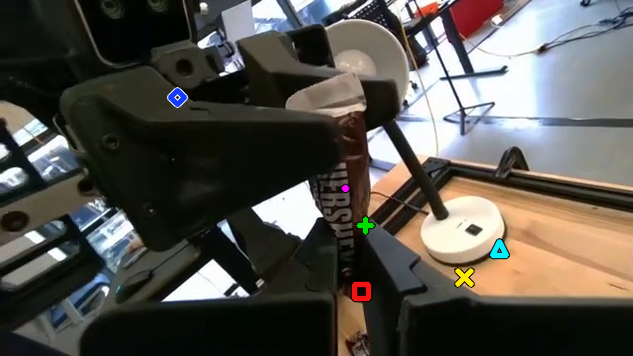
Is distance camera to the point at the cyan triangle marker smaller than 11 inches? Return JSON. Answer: {"value": false}
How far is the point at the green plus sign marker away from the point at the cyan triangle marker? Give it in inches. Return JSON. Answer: {"value_in": 17.7}
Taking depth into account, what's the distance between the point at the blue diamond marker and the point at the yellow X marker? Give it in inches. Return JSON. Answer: {"value_in": 18.4}
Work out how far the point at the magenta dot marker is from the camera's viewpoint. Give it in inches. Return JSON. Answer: {"value_in": 3.4}
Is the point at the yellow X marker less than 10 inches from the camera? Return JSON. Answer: {"value": false}
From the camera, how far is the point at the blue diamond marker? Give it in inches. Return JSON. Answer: {"value_in": 4.0}
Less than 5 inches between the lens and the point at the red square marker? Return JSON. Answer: {"value": true}
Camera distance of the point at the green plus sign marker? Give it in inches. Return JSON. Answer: {"value_in": 3.8}
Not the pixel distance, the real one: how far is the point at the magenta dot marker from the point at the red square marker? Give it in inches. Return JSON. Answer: {"value_in": 1.1}
